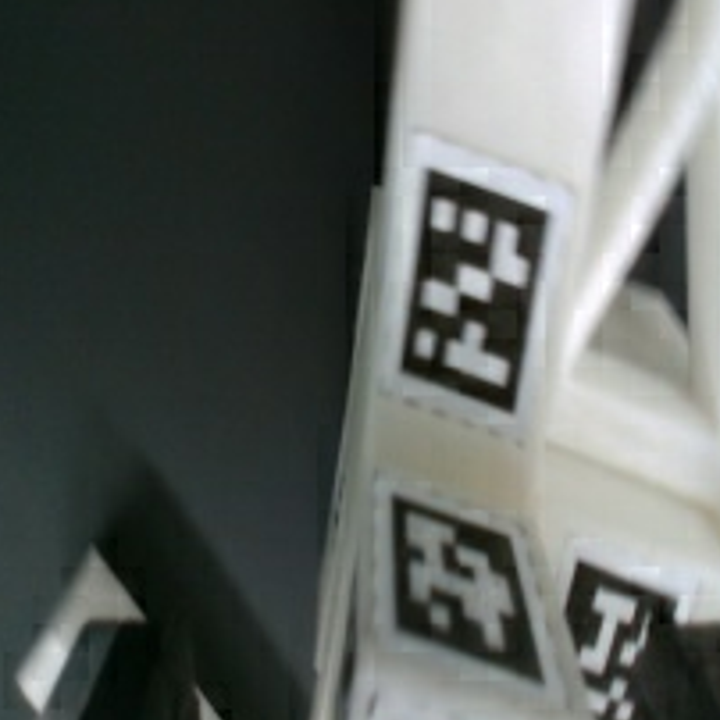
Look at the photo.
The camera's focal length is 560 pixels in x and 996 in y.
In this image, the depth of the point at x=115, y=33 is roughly 180 millimeters.
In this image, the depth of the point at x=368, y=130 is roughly 183 millimeters.
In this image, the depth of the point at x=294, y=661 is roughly 233 millimeters.
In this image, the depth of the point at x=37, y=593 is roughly 228 millimeters.
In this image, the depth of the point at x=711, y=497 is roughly 106 millimeters.
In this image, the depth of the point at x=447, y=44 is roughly 82 millimeters.
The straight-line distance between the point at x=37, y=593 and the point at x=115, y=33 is 130 millimeters.
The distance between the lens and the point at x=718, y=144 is 96 millimeters.
